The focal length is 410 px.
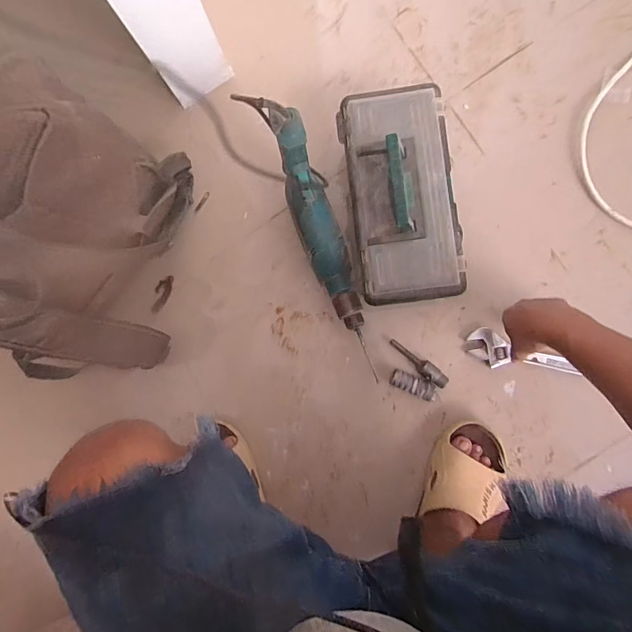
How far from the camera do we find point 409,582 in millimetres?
396

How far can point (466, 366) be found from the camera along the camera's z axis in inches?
25.70

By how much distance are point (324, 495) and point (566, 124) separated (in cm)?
68.7

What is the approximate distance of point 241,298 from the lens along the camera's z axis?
0.678 metres

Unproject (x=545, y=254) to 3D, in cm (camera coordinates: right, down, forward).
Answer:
(36.1, -9.7, 64.9)

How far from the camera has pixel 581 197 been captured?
0.640 metres

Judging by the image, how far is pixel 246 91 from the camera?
0.693 metres

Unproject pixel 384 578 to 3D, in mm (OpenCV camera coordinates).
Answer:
(71, 272, 427)

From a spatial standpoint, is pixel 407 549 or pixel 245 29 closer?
pixel 407 549

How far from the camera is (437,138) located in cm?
55.4

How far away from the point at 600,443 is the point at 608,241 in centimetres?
30.9

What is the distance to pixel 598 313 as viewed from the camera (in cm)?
66.7

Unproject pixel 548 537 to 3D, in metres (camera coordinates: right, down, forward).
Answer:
(0.184, 0.174, 0.325)

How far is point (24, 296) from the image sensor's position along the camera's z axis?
1.280 feet

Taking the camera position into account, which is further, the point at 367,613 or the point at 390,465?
the point at 390,465

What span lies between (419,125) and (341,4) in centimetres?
30.8

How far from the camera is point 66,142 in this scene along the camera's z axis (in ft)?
1.276

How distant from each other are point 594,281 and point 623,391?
0.308m

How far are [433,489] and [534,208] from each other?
45.5cm

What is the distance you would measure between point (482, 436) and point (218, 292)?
0.471 meters

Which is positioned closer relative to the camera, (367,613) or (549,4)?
(367,613)
